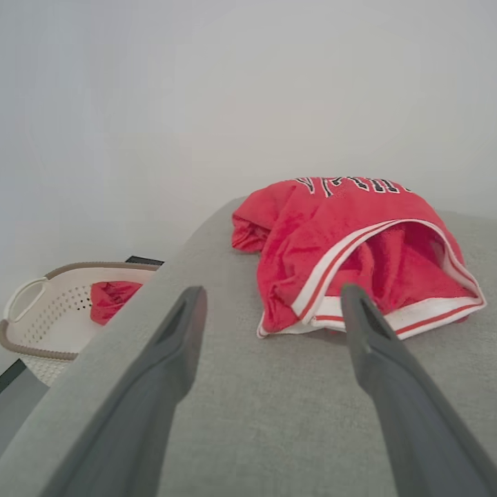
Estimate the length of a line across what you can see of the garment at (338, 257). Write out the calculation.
Physical size ~ 16.6 cm
Edges: (259, 257), (463, 257)
Apparent size = 463 - 259 = 204 px
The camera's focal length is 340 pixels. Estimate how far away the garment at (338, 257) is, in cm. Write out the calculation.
Distance = focal length * physical size / apparent size = 340 * 16.6 / 204 = 27.7 cm
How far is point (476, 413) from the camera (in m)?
0.212
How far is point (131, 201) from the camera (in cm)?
87.2
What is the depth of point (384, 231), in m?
0.285
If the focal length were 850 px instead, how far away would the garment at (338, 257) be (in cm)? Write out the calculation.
Distance = focal length * physical size / apparent size = 850 * 16.6 / 204 = 69.2 cm
